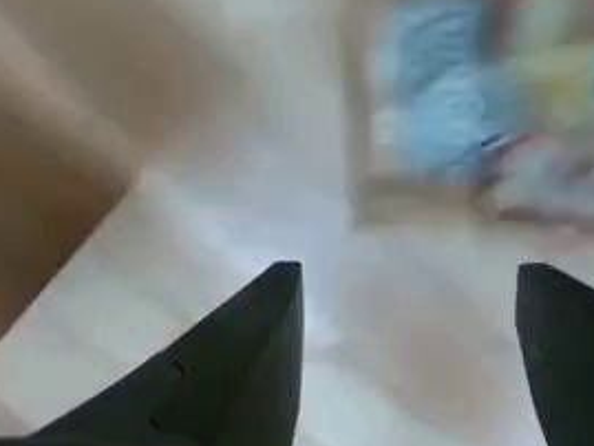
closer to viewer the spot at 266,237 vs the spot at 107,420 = the spot at 107,420
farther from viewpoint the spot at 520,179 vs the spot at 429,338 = the spot at 429,338
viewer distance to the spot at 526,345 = 101 millimeters
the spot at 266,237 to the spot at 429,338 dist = 40 millimeters
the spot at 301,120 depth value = 125 millimeters
